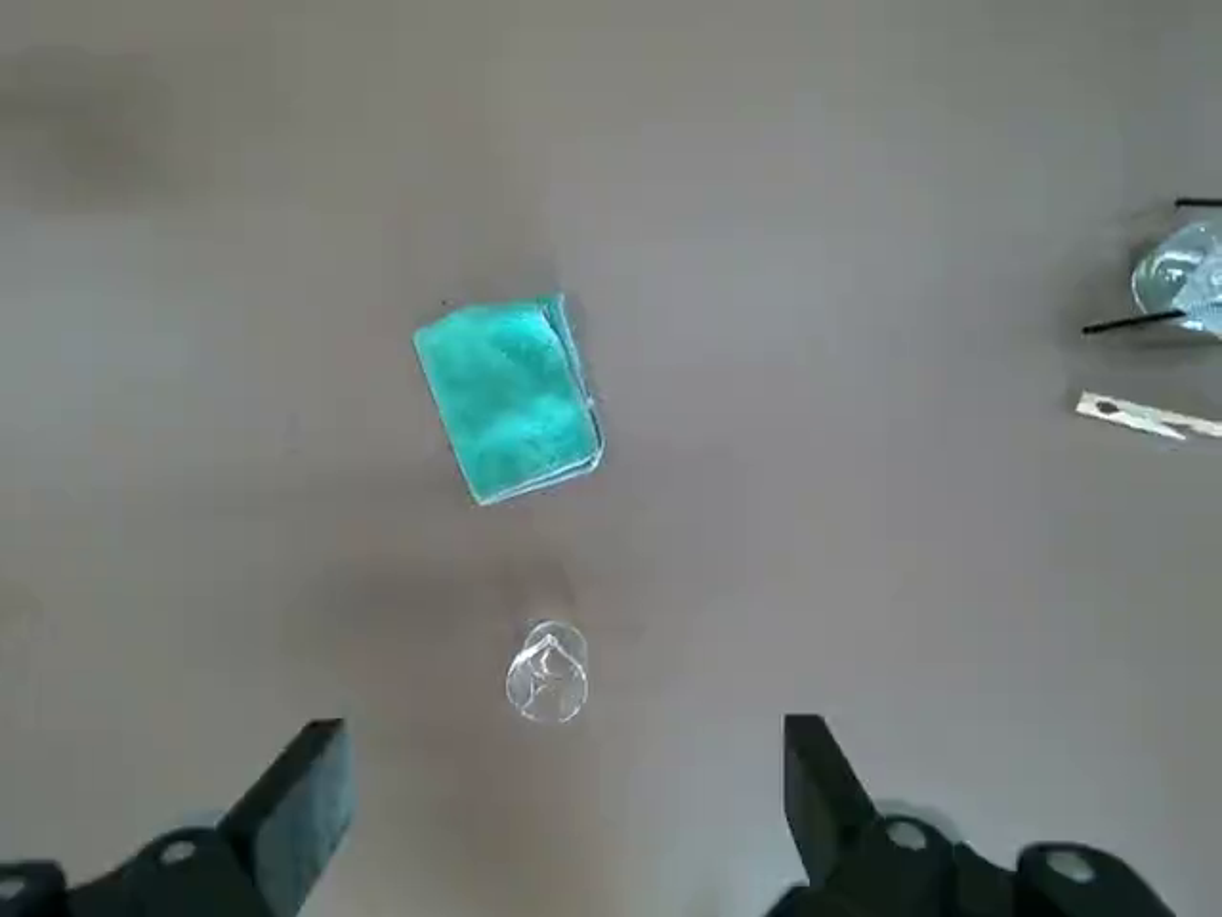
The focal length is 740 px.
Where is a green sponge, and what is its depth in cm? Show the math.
Position in the image: (506, 398)
Endpoints: (483, 305), (538, 487)
Size in pixels = sqrt((538 - 483)**2 + (487 - 305)**2) = 190 px
Actual size ~ 14.8 cm
Distance from the camera = focal length * actual size / size in pixels = 740 * 14.8 / 190 = 57.6 cm
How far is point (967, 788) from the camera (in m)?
0.624
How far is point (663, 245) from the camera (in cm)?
57.2
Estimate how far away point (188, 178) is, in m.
0.571
